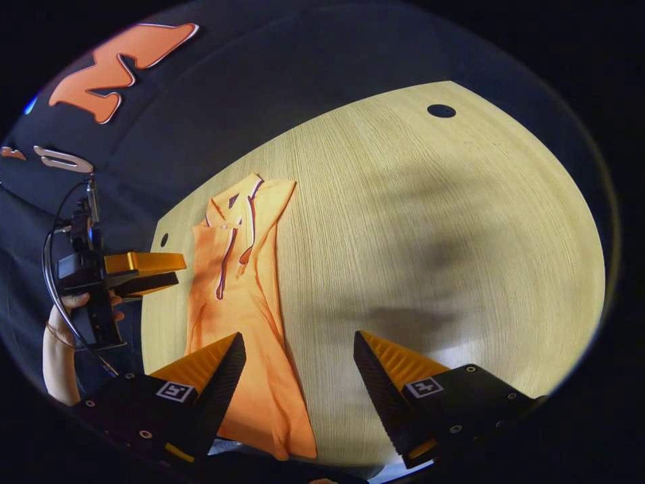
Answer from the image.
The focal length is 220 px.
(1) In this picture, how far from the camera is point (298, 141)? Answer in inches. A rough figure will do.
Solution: 16 inches.
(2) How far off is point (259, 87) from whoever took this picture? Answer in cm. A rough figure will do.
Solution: 31 centimeters.
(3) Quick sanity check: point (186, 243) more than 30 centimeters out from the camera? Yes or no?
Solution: Yes.
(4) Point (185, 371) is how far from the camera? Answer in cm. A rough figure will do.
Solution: 8 centimeters.
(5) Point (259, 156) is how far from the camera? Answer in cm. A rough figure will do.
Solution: 46 centimeters.
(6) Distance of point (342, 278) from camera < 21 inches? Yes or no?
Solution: Yes.
